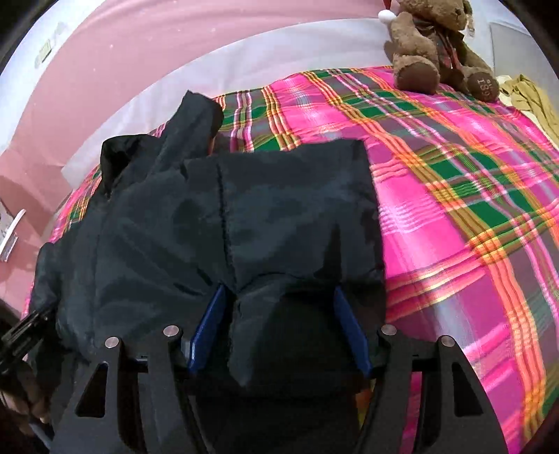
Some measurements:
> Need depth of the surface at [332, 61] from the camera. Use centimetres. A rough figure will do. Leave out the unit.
47
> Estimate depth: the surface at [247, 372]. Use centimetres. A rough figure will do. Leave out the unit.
9
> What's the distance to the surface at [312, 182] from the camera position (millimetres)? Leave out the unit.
157
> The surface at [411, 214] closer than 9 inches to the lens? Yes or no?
Yes.
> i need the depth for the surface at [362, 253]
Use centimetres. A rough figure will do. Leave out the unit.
13
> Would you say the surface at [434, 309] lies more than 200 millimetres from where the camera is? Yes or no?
No.
